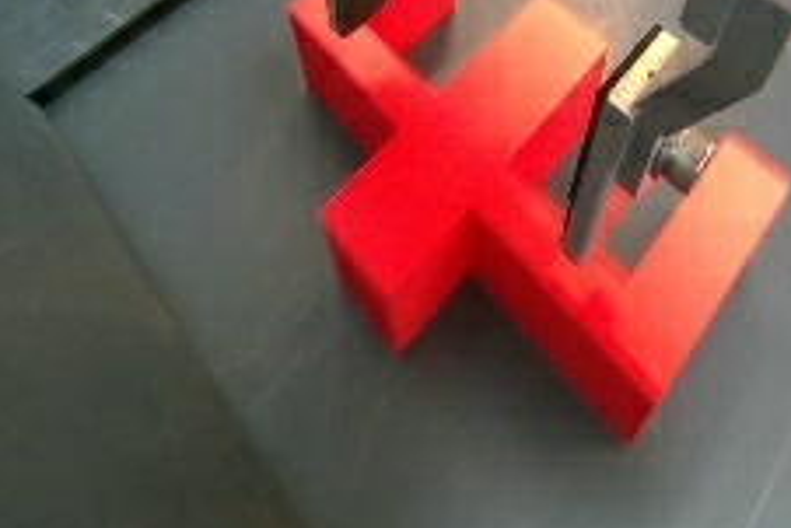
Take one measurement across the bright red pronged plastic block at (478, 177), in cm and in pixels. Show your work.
Real size ≈ 15.0 cm
Edge pixels: (299, 42), (695, 341)
Size in the image = √((695 - 299)² + (341 - 42)²) = 496 px
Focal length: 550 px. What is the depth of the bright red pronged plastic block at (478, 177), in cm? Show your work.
Distance = focal length · real size / size in the image = 550 · 15.0 / 496 = 16.6 cm
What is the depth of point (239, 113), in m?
0.217
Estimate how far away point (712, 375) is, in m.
0.164
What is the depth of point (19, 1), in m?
0.216
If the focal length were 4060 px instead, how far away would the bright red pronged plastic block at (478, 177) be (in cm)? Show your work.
Distance = focal length · real size / size in the image = 4060 · 15.0 / 496 = 122.8 cm
